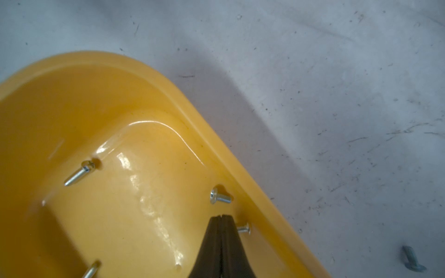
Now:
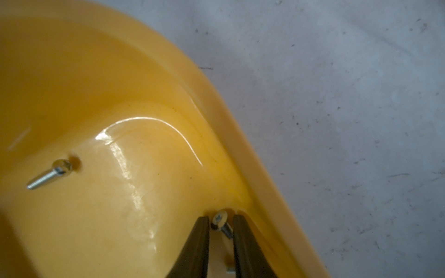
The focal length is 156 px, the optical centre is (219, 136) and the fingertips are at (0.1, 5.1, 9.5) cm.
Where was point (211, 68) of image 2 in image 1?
[192, 76]
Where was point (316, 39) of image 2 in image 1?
[273, 40]
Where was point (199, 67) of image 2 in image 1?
[179, 78]
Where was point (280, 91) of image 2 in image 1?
[249, 85]
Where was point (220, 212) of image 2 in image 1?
[213, 188]
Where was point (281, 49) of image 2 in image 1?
[246, 53]
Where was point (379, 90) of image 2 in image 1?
[331, 73]
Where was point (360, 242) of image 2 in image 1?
[332, 199]
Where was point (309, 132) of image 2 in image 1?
[277, 114]
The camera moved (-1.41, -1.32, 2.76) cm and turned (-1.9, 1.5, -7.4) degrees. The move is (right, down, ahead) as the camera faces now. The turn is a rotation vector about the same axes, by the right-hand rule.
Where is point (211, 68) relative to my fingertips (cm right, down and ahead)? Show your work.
In image 1: (192, 76)
Lens distortion: small
With the camera's turn undone = (192, 76) rotated by (1.9, -1.5, 7.4) degrees = (196, 66)
Shift in x = 196 − 211 = -15 px
Pixels from centre = 196 − 219 = -23 px
Depth = (focal length × move right − pixels from centre × move ahead) / shift = (156 × (-1.41) − (-23) × 2.76) / (-15) = (-219.96 − (-63.48)) / (-15) = -156.48 / (-15) = 10.4 cm
Right of the camera ≈ -0.6 cm
Down from the camera ≈ -4.2 cm
Offset = (right, down, depth) − fingertips = (-0.6, -4.2, 10.4) − (0.1, 5.1, 9.5) = (-0.7, -9.3, 0.9) cm
Between the fingers? no
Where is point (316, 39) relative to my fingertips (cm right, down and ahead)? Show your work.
In image 1: (273, 40)
Lens distortion: small
With the camera's turn undone = (273, 40) rotated by (1.9, -1.5, 7.4) degrees = (282, 41)
Shift in x = 282 − 316 = -34 px
Pixels from centre = 282 − 219 = 63 px
Depth = (focal length × move right − pixels from centre × move ahead) / shift = (156 × (-1.41) − 63 × 2.76) / (-34) = (-219.96 − 173.88) / (-34) = -393.84 / (-34) = 11.6 cm
Right of the camera ≈ 7.2 cm
Down from the camera ≈ -6.8 cm
Offset = (right, down, depth) − fingertips = (7.2, -6.8, 11.6) − (0.1, 5.1, 9.5) = (7.1, -11.9, 2.1) cm
Between the fingers? no
